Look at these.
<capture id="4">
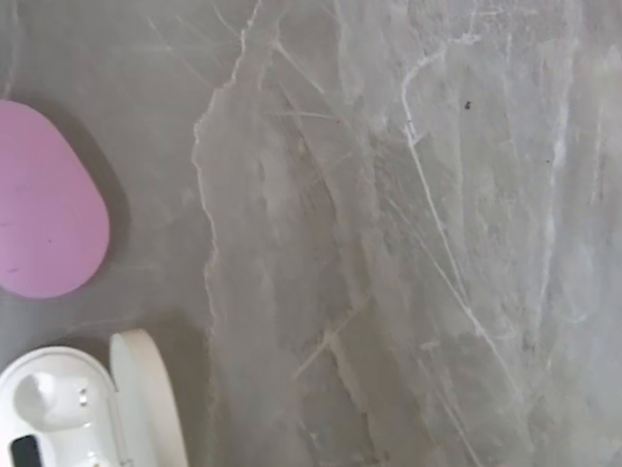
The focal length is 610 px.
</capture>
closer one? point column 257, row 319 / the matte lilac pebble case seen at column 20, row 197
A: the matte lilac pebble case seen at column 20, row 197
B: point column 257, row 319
A

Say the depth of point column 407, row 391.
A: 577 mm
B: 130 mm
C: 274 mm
C

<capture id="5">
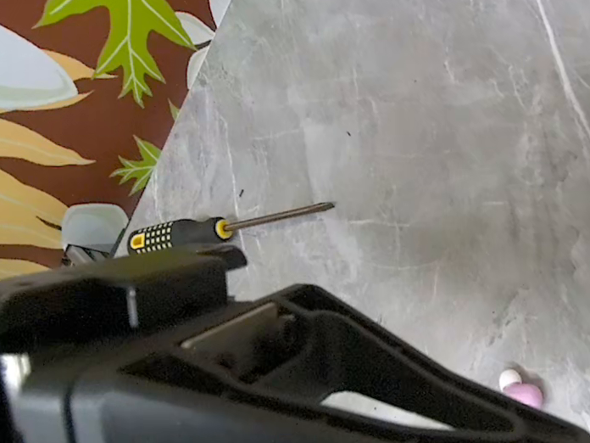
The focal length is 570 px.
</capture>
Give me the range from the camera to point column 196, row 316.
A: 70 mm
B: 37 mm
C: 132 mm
C

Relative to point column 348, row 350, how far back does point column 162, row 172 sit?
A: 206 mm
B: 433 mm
B

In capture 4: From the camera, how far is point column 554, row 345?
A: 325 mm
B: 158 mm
A

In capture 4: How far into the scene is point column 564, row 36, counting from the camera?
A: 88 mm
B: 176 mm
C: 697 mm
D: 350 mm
D

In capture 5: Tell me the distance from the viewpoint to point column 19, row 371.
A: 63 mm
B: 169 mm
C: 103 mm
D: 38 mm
C

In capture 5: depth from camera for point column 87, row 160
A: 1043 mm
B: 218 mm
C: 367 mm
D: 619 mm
D

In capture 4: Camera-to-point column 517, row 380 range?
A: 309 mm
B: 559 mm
A

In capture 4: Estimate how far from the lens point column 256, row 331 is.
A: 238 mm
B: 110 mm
A

